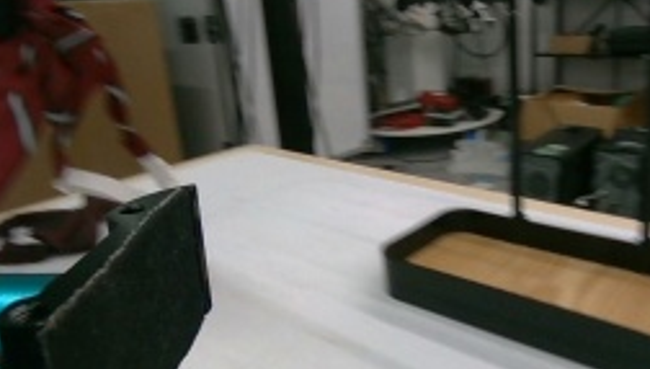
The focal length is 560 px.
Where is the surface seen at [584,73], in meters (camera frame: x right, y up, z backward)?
(1.427, 0.613, -2.936)

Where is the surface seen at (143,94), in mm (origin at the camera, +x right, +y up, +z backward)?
(-625, 315, -2048)

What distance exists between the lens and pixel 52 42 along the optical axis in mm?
336

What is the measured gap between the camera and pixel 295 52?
5.007 ft

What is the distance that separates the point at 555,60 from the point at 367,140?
4.004 feet

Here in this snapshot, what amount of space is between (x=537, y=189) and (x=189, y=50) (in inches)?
60.40

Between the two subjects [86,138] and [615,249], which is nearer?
[615,249]

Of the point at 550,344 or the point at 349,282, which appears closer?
the point at 550,344

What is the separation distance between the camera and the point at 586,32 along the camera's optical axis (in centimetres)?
286.7

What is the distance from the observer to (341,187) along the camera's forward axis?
0.59 m

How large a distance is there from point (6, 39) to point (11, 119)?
0.06m

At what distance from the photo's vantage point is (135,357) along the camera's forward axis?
0.07 meters

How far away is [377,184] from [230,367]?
312 millimetres

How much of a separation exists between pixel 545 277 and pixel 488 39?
128.76 inches

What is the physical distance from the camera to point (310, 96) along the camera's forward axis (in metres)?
1.59

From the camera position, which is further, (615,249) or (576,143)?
(576,143)

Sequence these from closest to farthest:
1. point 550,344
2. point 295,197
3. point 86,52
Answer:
point 550,344 < point 86,52 < point 295,197

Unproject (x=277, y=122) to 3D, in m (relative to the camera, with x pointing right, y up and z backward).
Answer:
(-0.130, 0.176, -1.623)

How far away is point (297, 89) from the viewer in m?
1.55

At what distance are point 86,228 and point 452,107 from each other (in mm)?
2712

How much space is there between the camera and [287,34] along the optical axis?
1506 mm

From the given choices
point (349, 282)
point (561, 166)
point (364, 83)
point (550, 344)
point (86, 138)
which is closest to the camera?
point (550, 344)

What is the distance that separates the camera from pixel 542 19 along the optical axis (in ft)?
10.32
